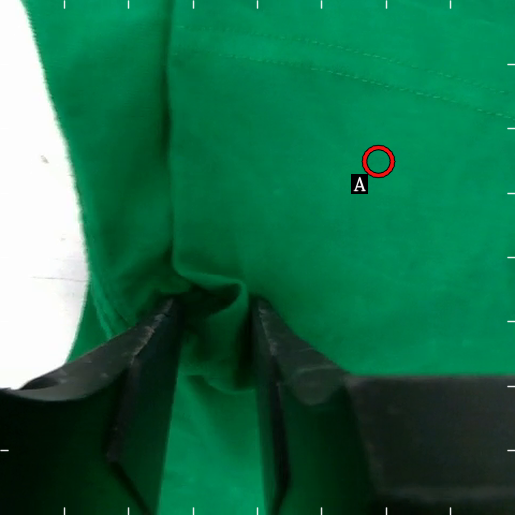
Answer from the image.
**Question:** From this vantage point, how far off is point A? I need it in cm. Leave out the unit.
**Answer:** 13.3

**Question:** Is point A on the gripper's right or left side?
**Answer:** right

